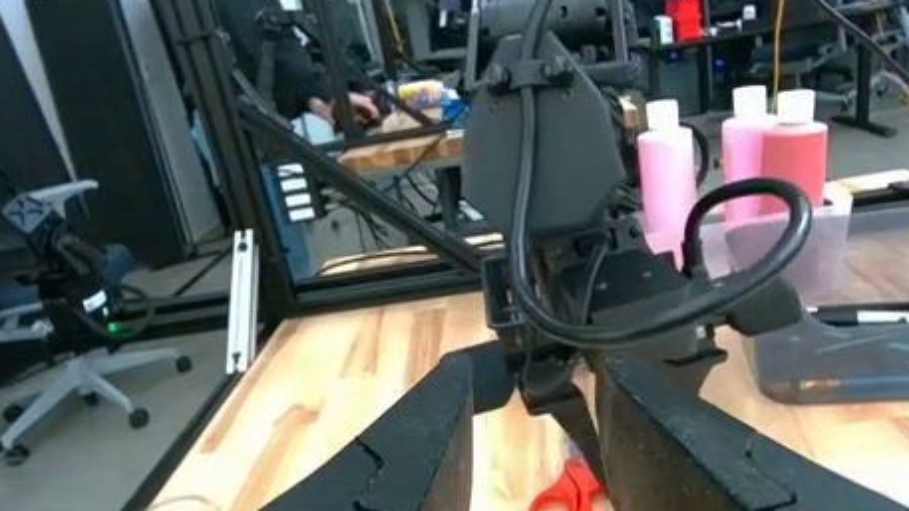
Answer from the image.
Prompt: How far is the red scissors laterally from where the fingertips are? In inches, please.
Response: right by 1.6 inches

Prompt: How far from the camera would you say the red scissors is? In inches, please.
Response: around 15.0 inches

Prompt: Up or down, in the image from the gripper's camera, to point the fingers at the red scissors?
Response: down

